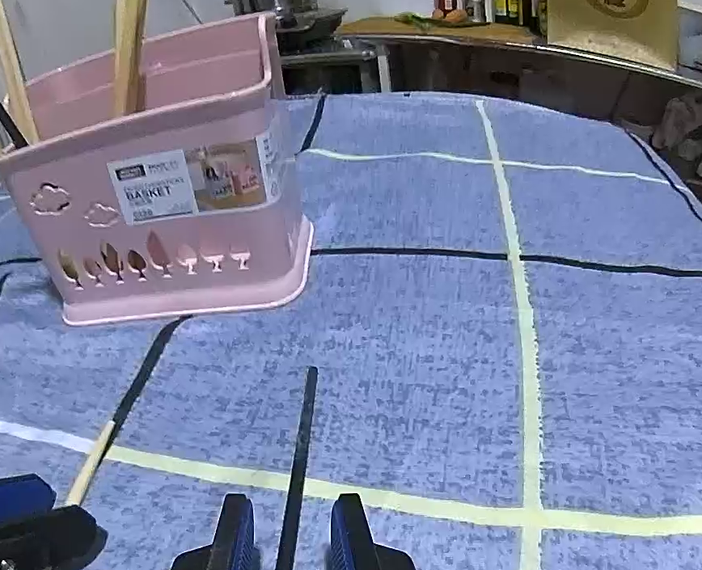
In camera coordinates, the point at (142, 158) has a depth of 206 millimetres.
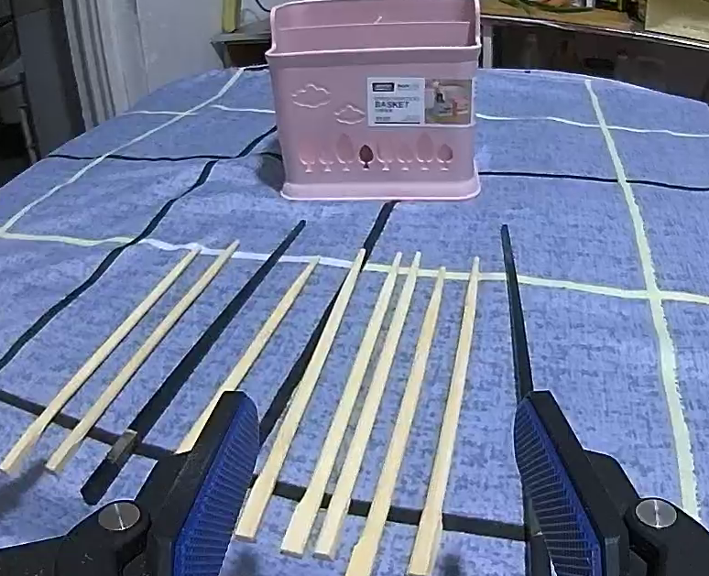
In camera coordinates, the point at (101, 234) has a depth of 384 millimetres.
